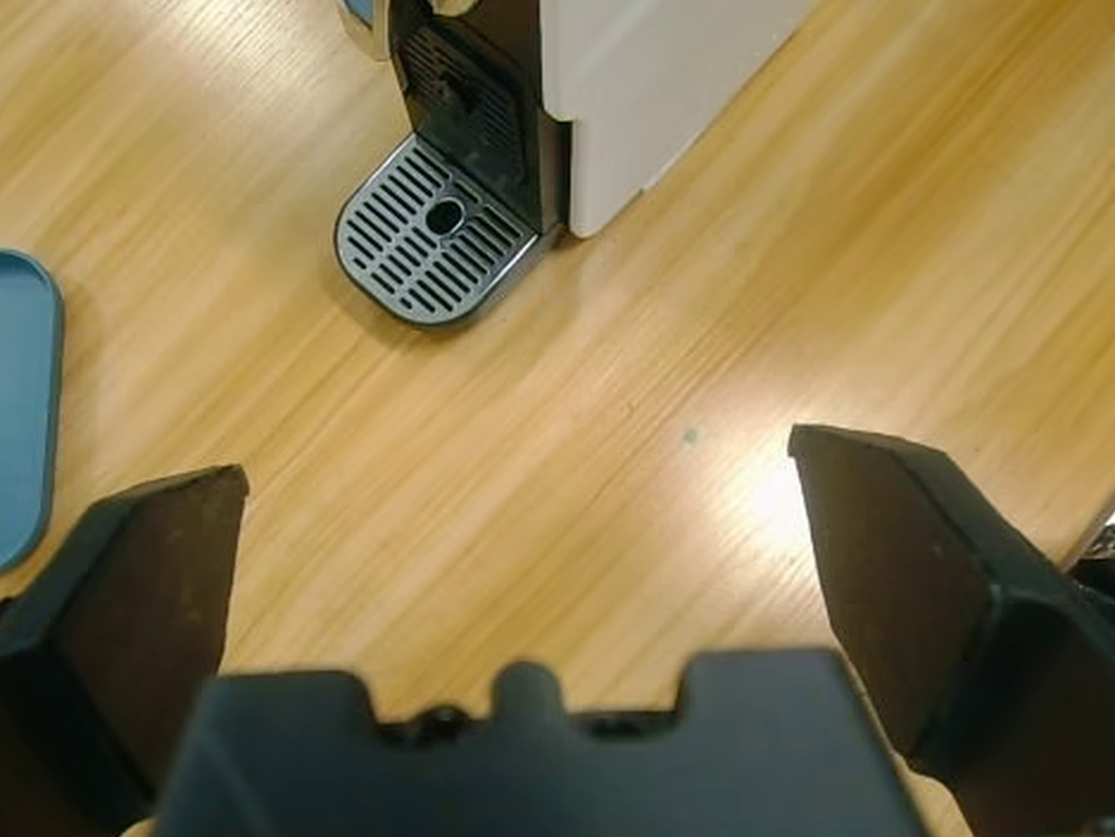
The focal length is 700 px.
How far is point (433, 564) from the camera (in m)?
0.34
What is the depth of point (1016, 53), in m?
0.36
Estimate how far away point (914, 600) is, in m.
0.09
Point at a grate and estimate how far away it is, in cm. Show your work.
Position in the image: (429, 243)
Edge pixels: (361, 186), (488, 293)
Size in the image = √((488 − 361)² + (293 − 186)²) = 166 px
Physical size ≈ 8.4 cm
Depth = focal length × physical size / size in the image = 700 × 8.4 / 166 = 35.4 cm
